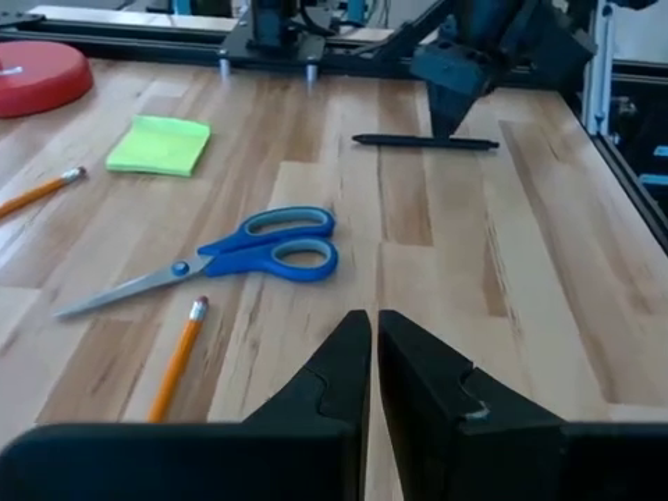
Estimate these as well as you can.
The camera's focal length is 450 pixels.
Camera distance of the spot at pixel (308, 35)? 587 millimetres
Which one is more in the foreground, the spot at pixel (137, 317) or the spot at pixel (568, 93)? the spot at pixel (137, 317)
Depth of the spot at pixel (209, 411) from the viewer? 241 millimetres
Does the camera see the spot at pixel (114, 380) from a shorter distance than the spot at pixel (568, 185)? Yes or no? yes
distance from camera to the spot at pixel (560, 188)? 404 millimetres
